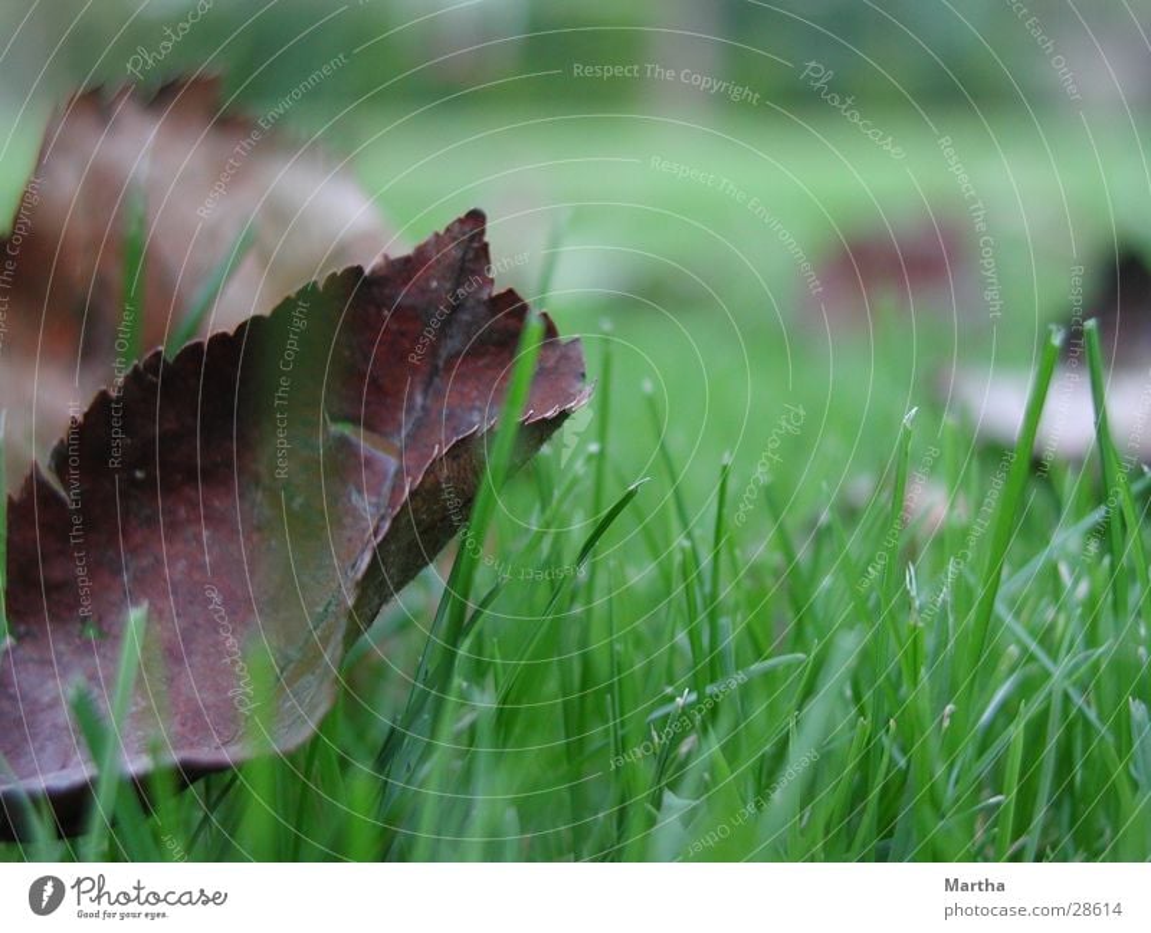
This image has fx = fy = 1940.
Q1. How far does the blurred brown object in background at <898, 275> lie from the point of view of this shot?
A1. 722 mm

